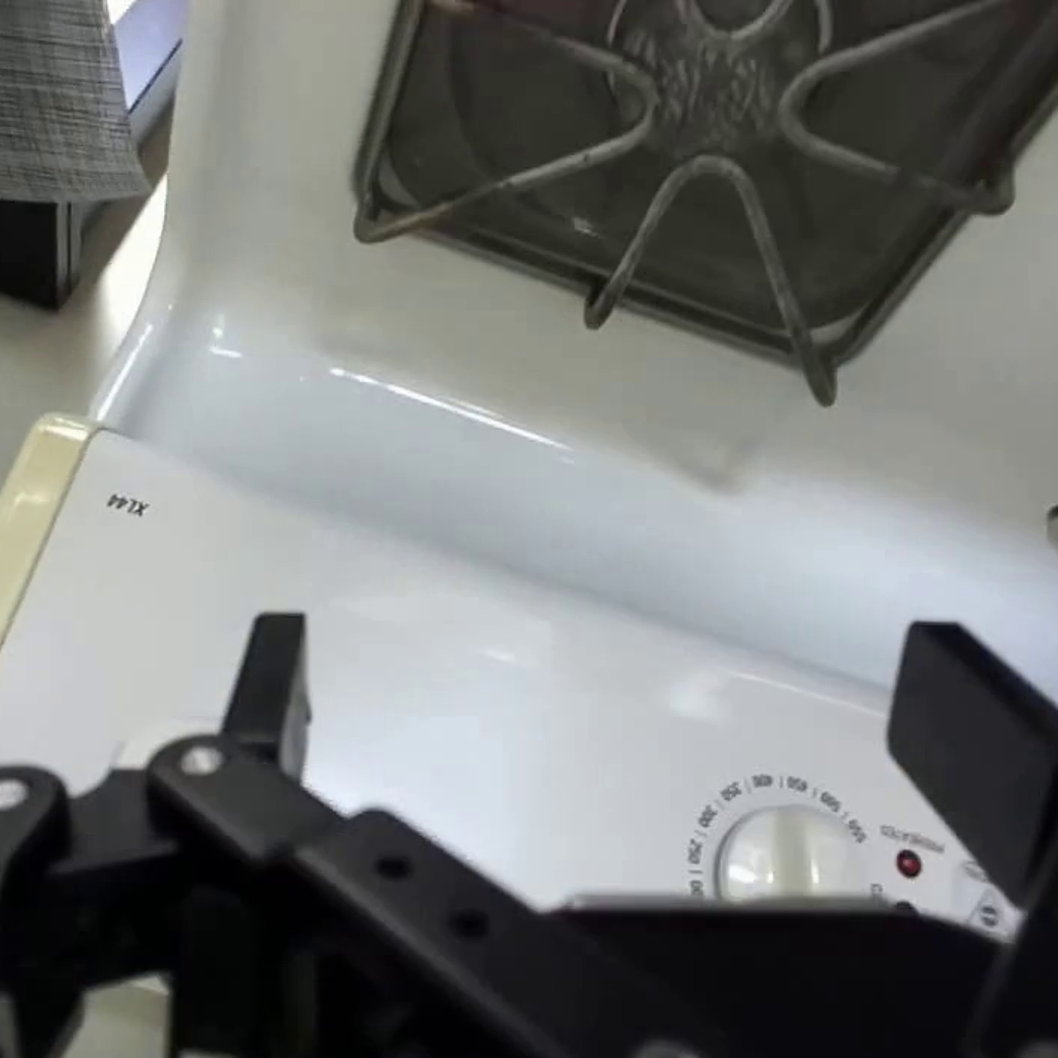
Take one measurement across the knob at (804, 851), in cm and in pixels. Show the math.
Actual size ~ 4.6 cm
Endpoints: (718, 855), (855, 849)
Apparent size = sqrt((855 - 718)**2 + (855 - 849)**2) = 137 px
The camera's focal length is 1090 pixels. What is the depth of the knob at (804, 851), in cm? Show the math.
Distance = focal length * actual size / apparent size = 1090 * 4.6 / 137 = 36.6 cm
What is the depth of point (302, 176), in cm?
44.2
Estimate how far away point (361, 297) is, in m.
0.481
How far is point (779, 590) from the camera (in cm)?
50.2
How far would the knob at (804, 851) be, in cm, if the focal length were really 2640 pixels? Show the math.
Distance = focal length * actual size / apparent size = 2640 * 4.6 / 137 = 88.6 cm
